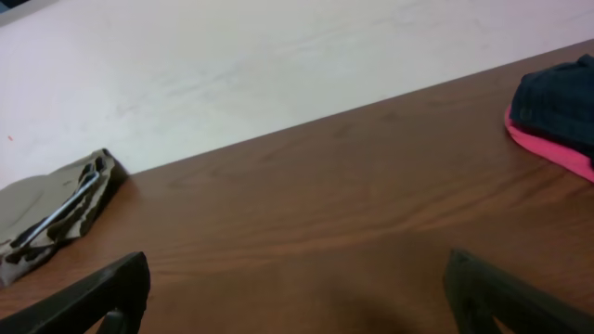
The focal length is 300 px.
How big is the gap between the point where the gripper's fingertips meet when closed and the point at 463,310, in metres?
0.050

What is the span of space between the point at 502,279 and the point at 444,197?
0.279m

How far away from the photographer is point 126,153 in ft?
2.183

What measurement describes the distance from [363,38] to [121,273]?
53.4cm

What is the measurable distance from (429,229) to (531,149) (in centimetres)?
16.4

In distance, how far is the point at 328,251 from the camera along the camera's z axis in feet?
1.042

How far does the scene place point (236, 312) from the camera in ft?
0.955

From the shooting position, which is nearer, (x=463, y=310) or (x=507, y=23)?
(x=463, y=310)

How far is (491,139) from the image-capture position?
382 mm

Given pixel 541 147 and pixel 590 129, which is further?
pixel 541 147

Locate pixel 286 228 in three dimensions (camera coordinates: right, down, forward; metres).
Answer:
(-0.010, 0.077, 0.368)

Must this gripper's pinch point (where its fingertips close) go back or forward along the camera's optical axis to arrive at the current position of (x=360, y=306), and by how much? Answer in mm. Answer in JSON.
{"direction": "forward", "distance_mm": 160}

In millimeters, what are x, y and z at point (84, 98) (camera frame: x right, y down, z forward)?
(-424, -136, 604)

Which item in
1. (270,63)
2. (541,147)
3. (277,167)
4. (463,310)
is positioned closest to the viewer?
(463,310)

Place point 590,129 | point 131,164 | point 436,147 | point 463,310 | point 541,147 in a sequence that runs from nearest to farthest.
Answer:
point 463,310 < point 590,129 < point 541,147 < point 436,147 < point 131,164

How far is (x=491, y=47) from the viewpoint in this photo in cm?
53.0

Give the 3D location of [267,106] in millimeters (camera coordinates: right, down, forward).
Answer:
(-52, -117, 591)

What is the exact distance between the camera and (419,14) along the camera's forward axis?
0.501m

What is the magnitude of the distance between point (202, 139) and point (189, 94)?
0.099 metres

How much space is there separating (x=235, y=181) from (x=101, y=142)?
364 mm

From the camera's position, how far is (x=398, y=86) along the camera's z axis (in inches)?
22.32

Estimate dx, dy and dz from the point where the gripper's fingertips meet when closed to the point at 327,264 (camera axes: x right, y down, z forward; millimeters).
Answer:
(33, 65, 208)

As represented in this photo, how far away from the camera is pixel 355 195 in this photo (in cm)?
37.8

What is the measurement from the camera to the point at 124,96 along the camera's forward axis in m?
0.596

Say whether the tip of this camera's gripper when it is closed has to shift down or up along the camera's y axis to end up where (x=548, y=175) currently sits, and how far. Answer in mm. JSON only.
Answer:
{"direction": "up", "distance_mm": 25}

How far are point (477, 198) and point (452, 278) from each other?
0.260 m

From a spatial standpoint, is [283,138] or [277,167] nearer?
[277,167]
